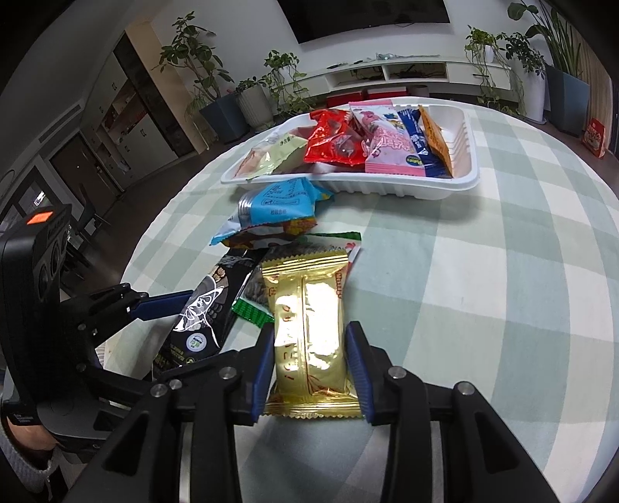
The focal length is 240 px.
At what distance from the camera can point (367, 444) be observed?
9.1 cm

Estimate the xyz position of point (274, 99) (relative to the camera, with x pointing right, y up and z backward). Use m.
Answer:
(-0.347, 1.605, -1.805)

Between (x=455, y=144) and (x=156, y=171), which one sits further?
(x=156, y=171)

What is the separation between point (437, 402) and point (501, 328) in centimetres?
7.4

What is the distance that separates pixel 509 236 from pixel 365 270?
114 millimetres

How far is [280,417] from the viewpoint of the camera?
0.113 meters

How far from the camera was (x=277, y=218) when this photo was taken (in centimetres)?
14.3

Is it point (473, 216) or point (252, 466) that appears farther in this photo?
point (473, 216)

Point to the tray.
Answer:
(464, 170)

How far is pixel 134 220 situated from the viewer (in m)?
2.198

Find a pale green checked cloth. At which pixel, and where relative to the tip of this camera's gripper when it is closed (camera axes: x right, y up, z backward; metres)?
[484,290], offset (0.103, 0.024, 0.015)

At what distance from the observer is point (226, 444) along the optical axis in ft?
0.147

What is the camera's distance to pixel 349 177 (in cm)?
17.1

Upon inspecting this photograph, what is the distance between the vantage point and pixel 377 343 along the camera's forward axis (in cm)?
12.2

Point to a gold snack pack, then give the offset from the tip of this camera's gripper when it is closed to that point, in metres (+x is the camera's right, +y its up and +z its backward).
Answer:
(308, 325), offset (-0.002, 0.009, 0.016)

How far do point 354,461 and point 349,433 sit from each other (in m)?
0.016

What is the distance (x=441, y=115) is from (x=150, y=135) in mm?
3962

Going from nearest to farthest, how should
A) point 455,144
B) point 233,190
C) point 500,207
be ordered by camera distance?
point 500,207 < point 455,144 < point 233,190

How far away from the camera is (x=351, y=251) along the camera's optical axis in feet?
0.526

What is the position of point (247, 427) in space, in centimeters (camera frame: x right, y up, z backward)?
(-3.7, -9.3, -11.4)
